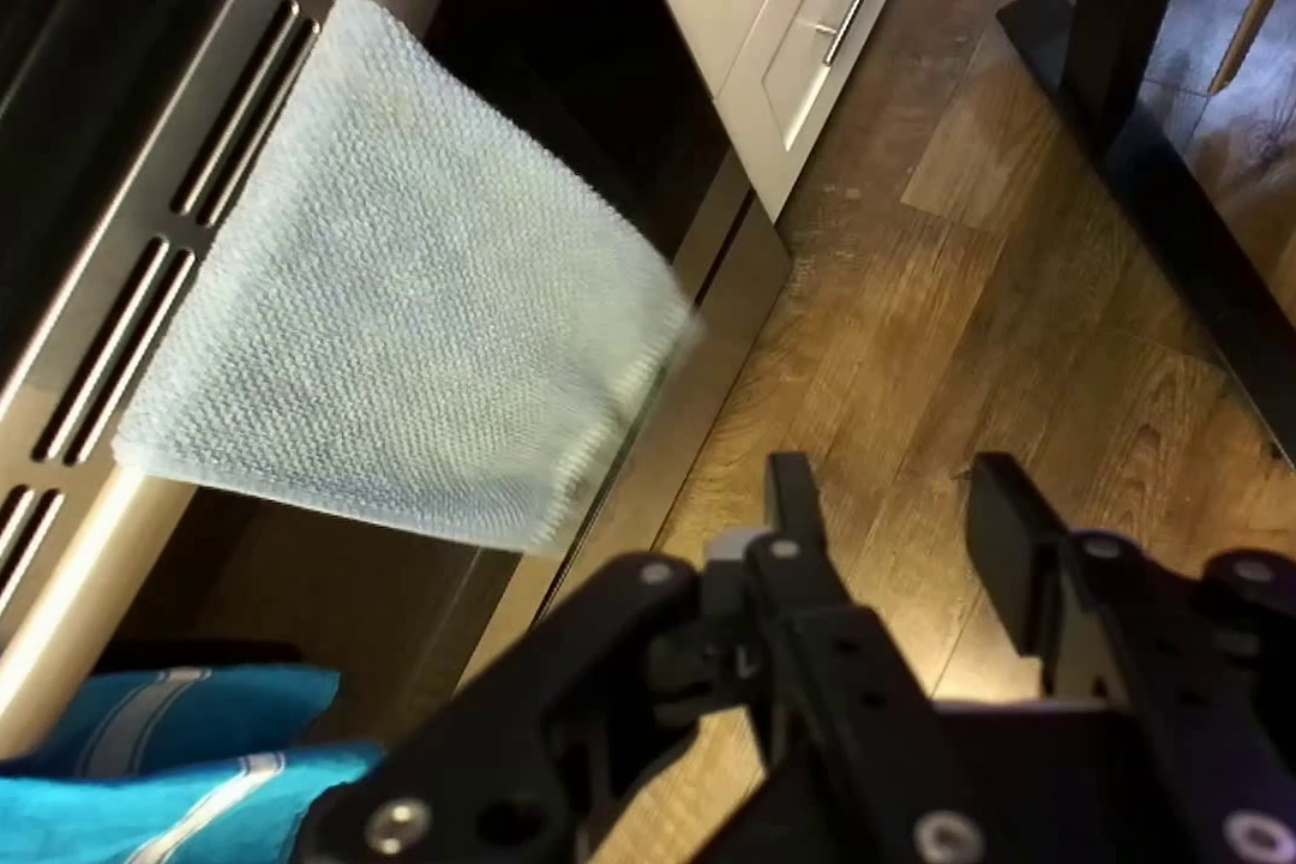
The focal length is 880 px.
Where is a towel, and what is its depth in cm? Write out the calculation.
Pixel: (408, 300)
Edges: (338, 515), (532, 138)
Span in the image = √((532 - 338)² + (515 - 138)²) = 424 px
Real span ≈ 24.9 cm
Distance from the camera = focal length · real span / span in the image = 880 · 24.9 / 424 = 51.7 cm
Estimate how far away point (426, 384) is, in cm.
51.4
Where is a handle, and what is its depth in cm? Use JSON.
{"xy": [79, 601], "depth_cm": 35.7}
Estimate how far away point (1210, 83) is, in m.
1.12
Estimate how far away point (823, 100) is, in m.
1.09
